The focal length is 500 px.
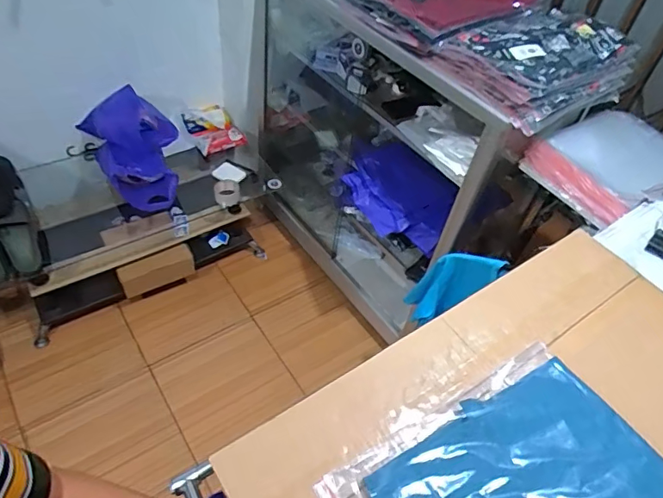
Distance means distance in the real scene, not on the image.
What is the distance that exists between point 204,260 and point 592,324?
57.95 inches

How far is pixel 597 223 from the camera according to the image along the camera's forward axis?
108.2 centimetres

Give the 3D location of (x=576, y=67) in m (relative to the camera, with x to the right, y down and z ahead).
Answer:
(0.510, -0.378, 1.032)

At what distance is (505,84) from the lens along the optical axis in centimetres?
99.5

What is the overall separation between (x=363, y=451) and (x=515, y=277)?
385 millimetres

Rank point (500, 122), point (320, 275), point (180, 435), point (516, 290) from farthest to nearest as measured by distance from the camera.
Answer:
point (320, 275), point (180, 435), point (500, 122), point (516, 290)

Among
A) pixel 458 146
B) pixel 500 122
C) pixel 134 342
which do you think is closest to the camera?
pixel 500 122

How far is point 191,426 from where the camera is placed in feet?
5.275

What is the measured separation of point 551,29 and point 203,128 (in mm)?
1277

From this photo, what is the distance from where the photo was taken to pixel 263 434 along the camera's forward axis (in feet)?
2.001

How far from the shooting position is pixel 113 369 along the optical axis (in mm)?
1675

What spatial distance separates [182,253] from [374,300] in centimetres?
72.4

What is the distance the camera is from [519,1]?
1.224 metres

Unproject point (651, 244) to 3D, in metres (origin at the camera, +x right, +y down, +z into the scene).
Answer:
(0.582, -0.009, 0.901)

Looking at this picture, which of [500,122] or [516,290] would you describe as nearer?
[516,290]

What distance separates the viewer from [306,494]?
0.563 meters

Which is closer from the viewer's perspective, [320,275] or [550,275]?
[550,275]

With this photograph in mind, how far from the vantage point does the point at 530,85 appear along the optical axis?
981 mm

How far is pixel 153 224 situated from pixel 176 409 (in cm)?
67.5

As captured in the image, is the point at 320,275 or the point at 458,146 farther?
the point at 320,275

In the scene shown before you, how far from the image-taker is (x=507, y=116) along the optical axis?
40.38 inches

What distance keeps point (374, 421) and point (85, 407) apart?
1.307m

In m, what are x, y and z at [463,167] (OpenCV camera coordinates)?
(0.314, -0.193, 1.177)
